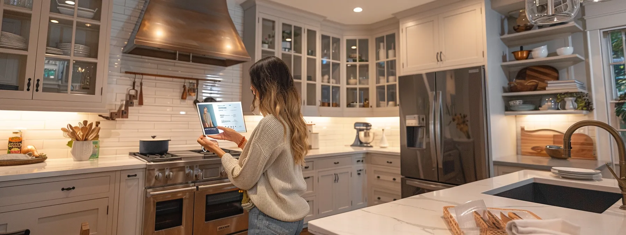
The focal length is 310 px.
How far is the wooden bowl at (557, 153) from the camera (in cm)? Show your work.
Endpoints: (546, 153), (568, 156)
Physical size: about 20.9 cm
Apparent size = sqrt((568 - 546)^2 + (156 - 153)^2) = 22 px
Depth = focal length * physical size / apparent size = 310 * 20.9 / 22 = 294.5 cm
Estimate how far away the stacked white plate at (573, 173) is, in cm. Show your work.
Endpoints: (550, 171), (602, 176)
Physical size: about 27.9 cm
Apparent size = sqrt((602 - 550)^2 + (176 - 171)^2) = 52 px
Depth = focal length * physical size / apparent size = 310 * 27.9 / 52 = 166.3 cm
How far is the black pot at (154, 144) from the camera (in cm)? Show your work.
Endpoints: (139, 145), (168, 146)
Physical size: about 25.8 cm
Apparent size = sqrt((168 - 139)^2 + (146 - 145)^2) = 29 px
Depth = focal length * physical size / apparent size = 310 * 25.8 / 29 = 275.8 cm
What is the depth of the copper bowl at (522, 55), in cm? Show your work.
Endpoints: (511, 53), (530, 52)
Physical size: about 18.7 cm
Apparent size = sqrt((530 - 511)^2 + (53 - 52)^2) = 19 px
Depth = focal length * physical size / apparent size = 310 * 18.7 / 19 = 305.1 cm
